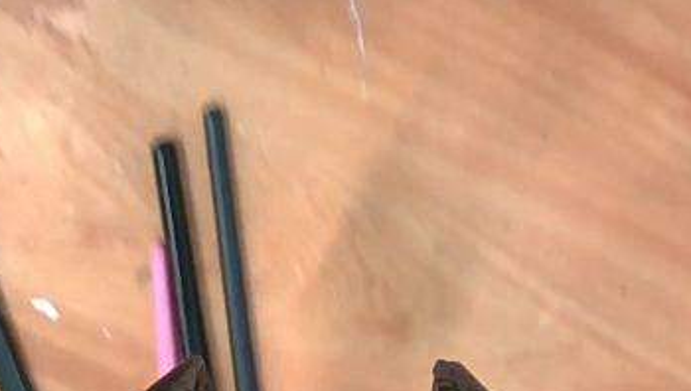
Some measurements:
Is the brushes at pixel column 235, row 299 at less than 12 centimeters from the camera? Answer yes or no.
no
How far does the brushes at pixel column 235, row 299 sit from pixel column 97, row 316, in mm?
35
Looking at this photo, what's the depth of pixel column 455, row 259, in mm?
205
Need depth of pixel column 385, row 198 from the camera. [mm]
202
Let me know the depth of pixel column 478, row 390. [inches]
5
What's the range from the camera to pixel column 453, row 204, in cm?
20
